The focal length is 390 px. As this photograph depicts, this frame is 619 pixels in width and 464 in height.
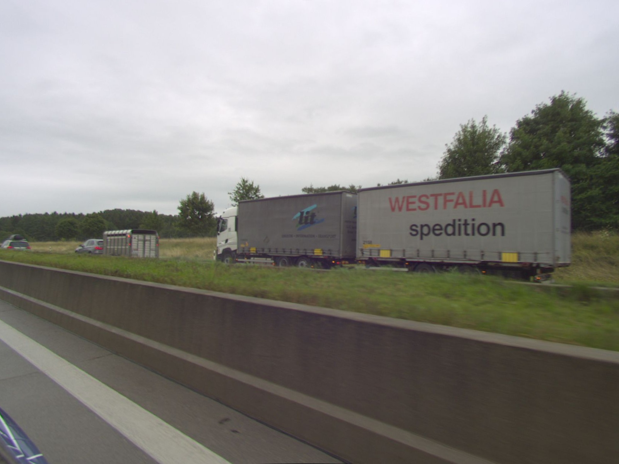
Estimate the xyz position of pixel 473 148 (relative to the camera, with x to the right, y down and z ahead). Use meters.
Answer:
(16.54, -8.21, 38.88)

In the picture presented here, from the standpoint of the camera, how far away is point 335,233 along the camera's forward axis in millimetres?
18196

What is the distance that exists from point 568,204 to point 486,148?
30.8 meters

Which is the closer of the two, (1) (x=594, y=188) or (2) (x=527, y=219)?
(1) (x=594, y=188)

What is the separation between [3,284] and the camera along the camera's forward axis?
9.45m

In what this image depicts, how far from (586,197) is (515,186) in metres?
2.07

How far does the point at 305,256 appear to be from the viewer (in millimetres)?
19473

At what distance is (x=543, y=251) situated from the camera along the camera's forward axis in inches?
499

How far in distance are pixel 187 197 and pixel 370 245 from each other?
64.1 m

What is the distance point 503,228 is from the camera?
13447mm

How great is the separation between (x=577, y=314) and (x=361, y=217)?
14.1 meters

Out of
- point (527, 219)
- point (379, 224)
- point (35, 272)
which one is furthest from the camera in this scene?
point (379, 224)

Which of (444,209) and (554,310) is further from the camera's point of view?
(444,209)

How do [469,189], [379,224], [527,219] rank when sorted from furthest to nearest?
[379,224] → [469,189] → [527,219]

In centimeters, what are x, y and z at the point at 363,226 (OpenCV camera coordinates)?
(241, -25, 1720)

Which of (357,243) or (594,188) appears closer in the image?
(594,188)

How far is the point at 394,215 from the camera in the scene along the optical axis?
17898 mm

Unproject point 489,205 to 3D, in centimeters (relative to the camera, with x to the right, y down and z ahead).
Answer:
(641, -93, 1378)

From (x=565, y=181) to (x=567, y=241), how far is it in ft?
6.09

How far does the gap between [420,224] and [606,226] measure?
5.90 metres

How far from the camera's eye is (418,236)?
15.5 meters

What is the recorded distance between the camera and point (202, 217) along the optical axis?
74039mm

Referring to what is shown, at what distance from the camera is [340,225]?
18.1 metres
